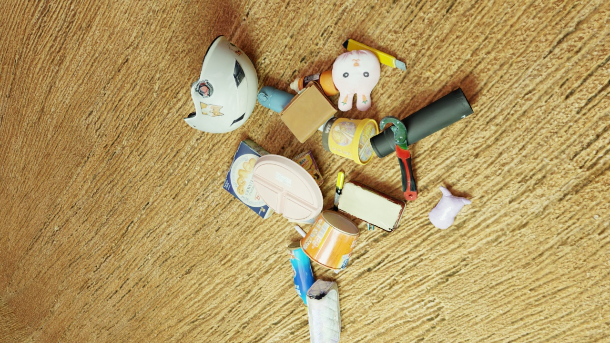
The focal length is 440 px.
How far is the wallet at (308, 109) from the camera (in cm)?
114.5
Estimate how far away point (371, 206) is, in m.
1.129
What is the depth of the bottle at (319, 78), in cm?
117.4
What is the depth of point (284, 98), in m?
1.176
